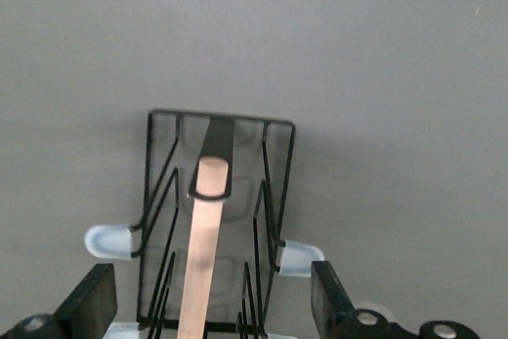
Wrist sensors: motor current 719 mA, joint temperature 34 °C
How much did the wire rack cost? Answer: The photo can't tell me its price.
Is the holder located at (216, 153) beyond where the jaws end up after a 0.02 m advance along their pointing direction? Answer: yes
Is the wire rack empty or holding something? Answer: It has a light wooden stick resting in it.
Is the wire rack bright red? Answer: No, it's black.
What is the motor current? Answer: The motor current is 719 mA.
